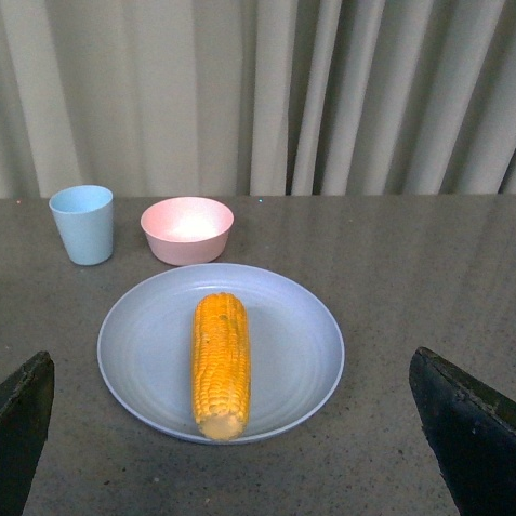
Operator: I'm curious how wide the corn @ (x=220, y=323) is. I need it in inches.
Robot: 2
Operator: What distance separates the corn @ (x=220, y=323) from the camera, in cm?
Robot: 37
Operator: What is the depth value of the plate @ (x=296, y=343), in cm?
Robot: 42
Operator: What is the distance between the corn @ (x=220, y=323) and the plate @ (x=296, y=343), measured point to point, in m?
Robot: 0.09
